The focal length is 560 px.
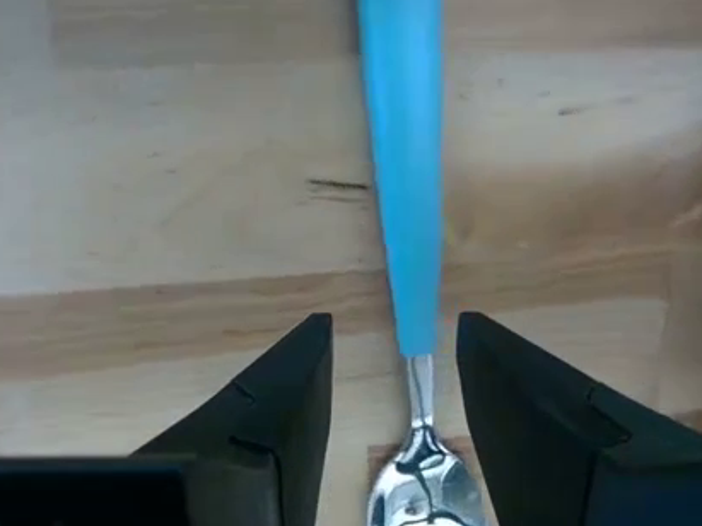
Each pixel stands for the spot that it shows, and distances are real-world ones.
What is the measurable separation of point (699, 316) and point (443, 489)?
73 millimetres

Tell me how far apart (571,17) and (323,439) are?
0.09 meters

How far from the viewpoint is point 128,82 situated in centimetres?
10.7

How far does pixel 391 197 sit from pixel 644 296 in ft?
0.21

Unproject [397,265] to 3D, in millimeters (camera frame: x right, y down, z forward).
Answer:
(10, 0, 116)

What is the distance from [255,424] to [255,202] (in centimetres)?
6.1

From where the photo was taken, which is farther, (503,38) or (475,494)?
(475,494)

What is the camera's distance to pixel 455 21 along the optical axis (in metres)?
0.11

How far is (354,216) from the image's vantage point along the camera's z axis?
4.62 inches

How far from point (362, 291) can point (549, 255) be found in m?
0.04

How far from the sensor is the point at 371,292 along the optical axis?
0.12 meters

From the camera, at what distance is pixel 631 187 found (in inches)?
4.72

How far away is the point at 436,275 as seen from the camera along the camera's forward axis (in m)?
0.12

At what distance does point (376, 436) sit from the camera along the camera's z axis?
0.435 feet

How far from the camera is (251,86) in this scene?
0.357 ft

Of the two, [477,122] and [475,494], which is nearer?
[477,122]

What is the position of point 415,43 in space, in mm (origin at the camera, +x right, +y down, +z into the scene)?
(12, -41, 103)

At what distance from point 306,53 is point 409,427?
86 millimetres

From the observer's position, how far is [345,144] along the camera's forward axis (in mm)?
113

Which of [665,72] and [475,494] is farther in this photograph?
[475,494]

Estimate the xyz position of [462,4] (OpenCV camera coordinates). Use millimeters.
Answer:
(22, -50, 107)
